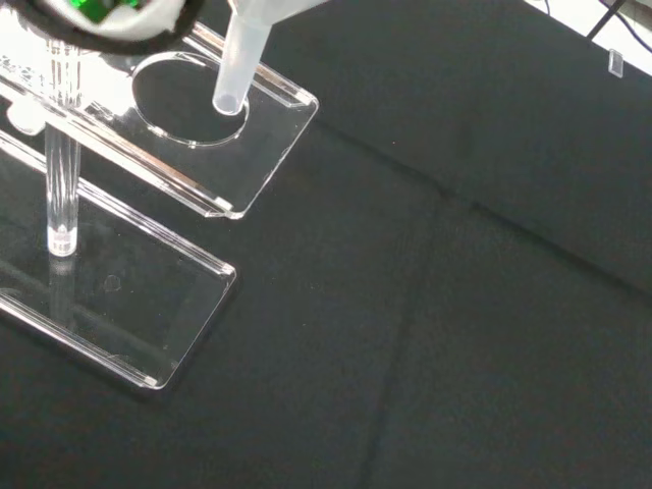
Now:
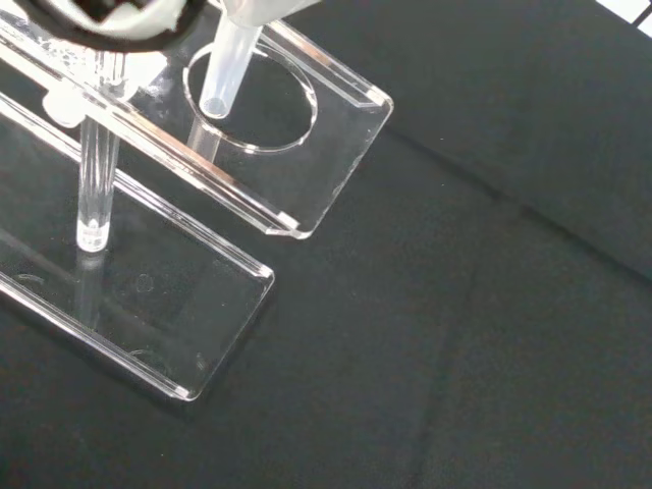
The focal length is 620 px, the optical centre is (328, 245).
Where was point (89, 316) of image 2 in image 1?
[60, 314]
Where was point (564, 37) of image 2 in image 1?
[506, 44]
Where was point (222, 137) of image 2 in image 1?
[166, 135]
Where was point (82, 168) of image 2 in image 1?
[48, 176]
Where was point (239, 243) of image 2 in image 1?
[202, 244]
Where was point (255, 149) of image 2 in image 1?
[195, 144]
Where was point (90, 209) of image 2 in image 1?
[58, 215]
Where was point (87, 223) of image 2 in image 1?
[56, 229]
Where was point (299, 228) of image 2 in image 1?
[232, 209]
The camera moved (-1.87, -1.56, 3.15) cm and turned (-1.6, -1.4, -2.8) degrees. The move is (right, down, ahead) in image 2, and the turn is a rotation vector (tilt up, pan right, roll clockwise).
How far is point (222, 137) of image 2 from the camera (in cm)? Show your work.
Match in image 1: (166, 135)
Lens distortion: small
Corrected for the turn = (166, 135) rotated by (1.6, 1.4, 2.8) degrees = (187, 110)
Shift in x = 187 - 222 = -35 px
Pixels from centre = 187 - 328 = -141 px
Depth = (focal length * move right - pixels from centre * move ahead) / shift = (620 * (-1.87) - (-141) * 3.15) / (-35) = (-1159.4 - (-444.15)) / (-35) = -715.25 / (-35) = 20.4 cm
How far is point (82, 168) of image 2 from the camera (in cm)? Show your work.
Match in image 1: (48, 176)
Lens distortion: small
Corrected for the turn = (48, 176) rotated by (1.6, 1.4, 2.8) degrees = (69, 146)
Shift in y = 146 - 168 = -22 px
Pixels from centre = 146 - 245 = -99 px
Depth = (focal length * move down - pixels from centre * move ahead) / shift = (620 * (-1.56) - (-99) * 3.15) / (-22) = (-967.2 - (-311.85)) / (-22) = -655.35 / (-22) = 29.8 cm
